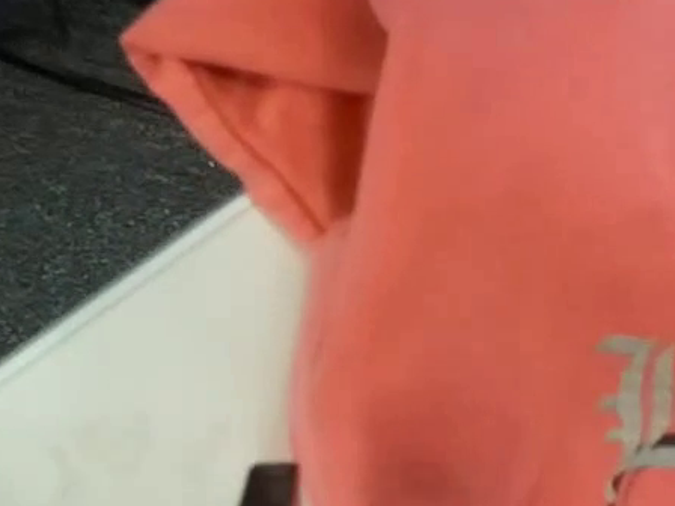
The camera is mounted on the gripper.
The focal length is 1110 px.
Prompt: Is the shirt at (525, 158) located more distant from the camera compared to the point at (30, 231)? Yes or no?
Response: No.

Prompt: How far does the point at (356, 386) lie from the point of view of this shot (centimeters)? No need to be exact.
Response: 19cm.

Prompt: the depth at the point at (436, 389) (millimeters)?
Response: 187mm.

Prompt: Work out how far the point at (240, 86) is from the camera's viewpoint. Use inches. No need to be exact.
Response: 8in.

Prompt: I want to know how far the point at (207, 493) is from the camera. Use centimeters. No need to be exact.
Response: 22cm.

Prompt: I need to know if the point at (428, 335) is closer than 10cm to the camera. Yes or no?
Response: No.

